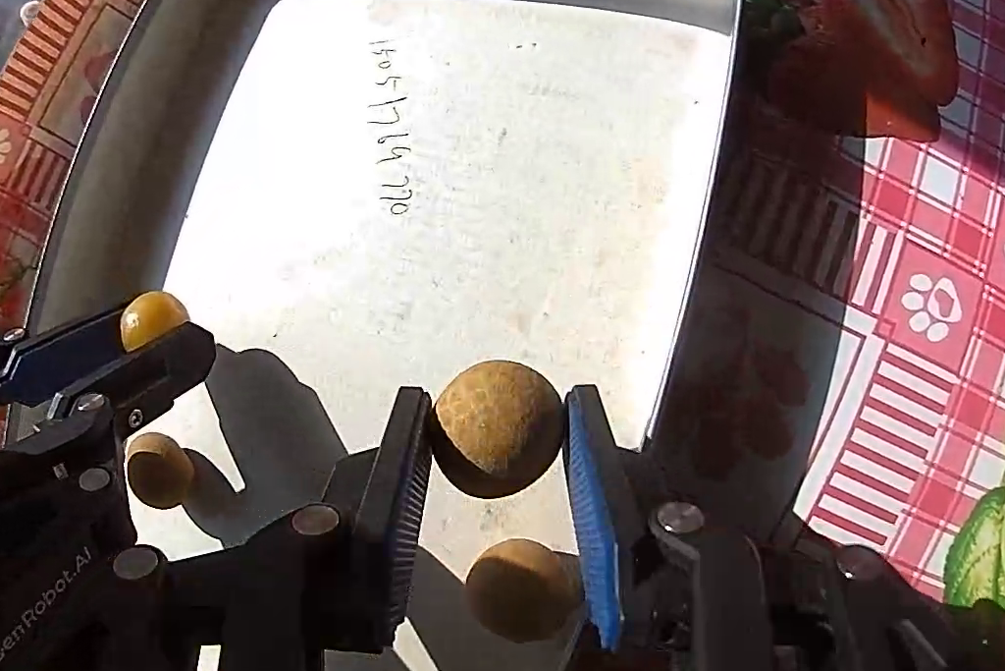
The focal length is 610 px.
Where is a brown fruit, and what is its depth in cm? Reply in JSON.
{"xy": [500, 414], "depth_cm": 11.3}
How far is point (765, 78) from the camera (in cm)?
16.1
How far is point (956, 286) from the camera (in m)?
0.132
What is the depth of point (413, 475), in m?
0.096
